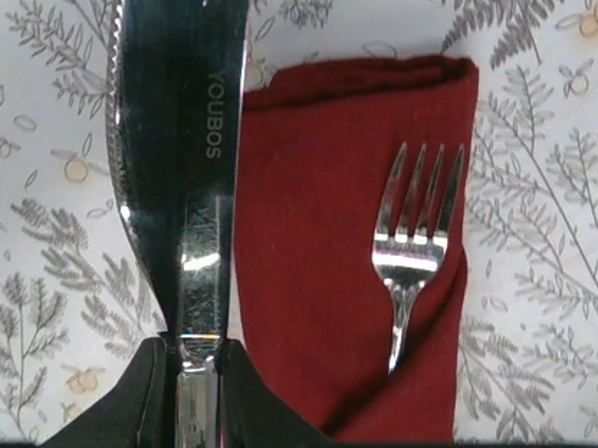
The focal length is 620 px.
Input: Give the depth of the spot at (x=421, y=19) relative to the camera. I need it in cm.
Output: 22.6
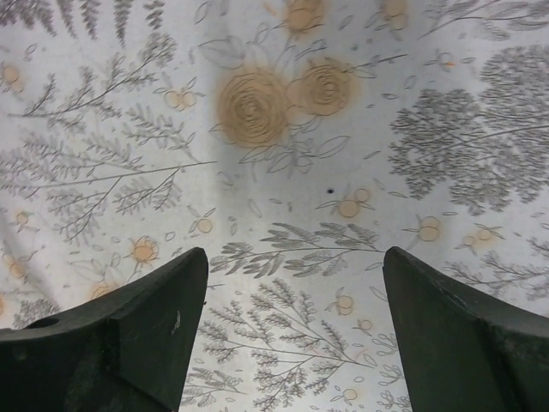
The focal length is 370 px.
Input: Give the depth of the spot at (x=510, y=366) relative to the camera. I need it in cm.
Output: 5.8
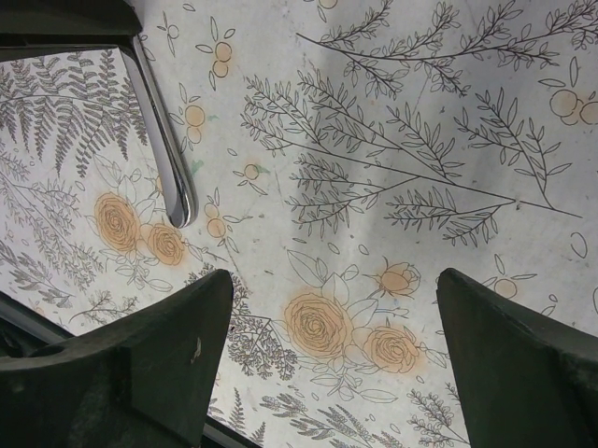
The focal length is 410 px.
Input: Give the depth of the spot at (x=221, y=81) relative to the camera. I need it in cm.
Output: 20.3
